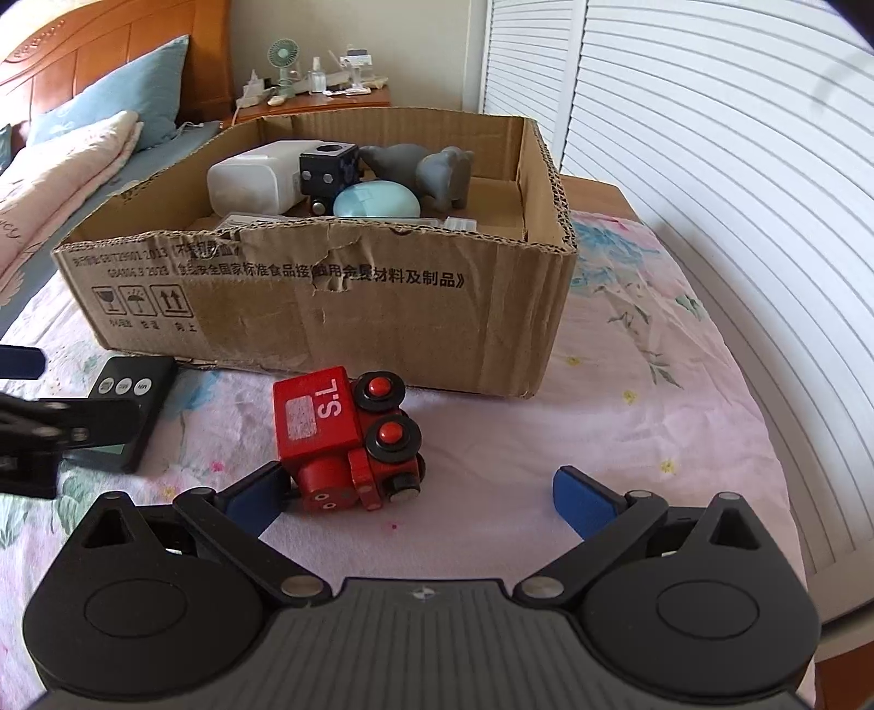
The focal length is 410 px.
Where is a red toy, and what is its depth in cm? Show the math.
Pixel: (347, 444)
Edge pixels: (278, 448), (419, 430)
Size in pixels = √((419 − 278)² + (448 − 430)²) = 142 px
True size ≈ 4.8 cm
Distance = focal length × true size ÷ size in pixels = 410 × 4.8 ÷ 142 = 13.9 cm
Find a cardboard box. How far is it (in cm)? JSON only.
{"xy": [462, 312], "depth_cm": 13.9}
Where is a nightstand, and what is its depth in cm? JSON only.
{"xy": [299, 104], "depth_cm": 90.2}
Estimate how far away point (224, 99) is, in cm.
92.0
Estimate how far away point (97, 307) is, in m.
0.163
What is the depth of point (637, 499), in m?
0.087
